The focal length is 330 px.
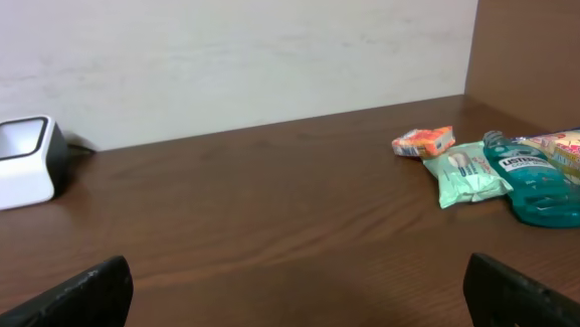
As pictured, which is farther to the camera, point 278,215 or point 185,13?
point 185,13

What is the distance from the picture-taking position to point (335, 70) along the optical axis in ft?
1.979

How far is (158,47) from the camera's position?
51.2 cm

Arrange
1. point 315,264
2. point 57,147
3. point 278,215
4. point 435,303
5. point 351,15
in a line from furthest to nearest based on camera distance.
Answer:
point 351,15
point 57,147
point 278,215
point 315,264
point 435,303

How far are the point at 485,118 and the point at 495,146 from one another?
205 mm

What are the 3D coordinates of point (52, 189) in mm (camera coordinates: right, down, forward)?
(-311, 34, 428)

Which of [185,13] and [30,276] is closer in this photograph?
[30,276]

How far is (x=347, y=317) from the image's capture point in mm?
260

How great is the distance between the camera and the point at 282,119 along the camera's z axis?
24.50 inches

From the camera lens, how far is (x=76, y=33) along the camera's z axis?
47.8 centimetres

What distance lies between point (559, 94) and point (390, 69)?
27.1 centimetres

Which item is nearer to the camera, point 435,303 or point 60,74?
point 435,303

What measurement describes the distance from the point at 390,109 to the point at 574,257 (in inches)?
15.88

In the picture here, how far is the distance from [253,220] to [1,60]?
441 mm

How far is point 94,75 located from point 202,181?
0.818 ft

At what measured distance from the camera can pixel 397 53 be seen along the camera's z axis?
0.618 metres

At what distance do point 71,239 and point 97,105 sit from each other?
9.94 inches

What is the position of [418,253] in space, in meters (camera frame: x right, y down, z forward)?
(0.125, 0.087, 0.313)

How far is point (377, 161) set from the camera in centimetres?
46.8

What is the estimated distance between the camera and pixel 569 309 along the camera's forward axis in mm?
62

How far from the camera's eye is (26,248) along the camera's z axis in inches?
14.25

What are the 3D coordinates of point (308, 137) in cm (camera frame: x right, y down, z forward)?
(3.1, -4.4, 55.1)

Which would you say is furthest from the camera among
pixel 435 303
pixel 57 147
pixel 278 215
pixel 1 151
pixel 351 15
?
pixel 351 15
